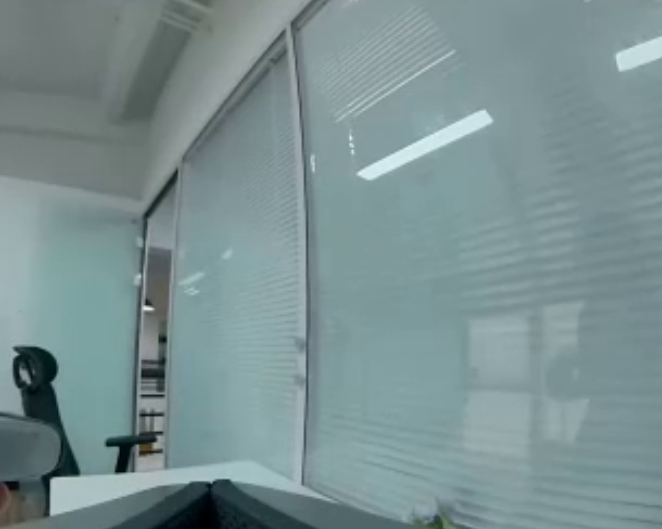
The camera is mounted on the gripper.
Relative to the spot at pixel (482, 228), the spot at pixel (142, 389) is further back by 1.66 m.
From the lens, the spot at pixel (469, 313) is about 0.60 m away.
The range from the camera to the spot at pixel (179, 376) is 1.43 m.
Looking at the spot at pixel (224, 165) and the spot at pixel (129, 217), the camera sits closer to the spot at pixel (224, 165).
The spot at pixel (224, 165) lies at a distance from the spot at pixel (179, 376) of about 1.06 m.
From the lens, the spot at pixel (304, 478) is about 0.74 m away.
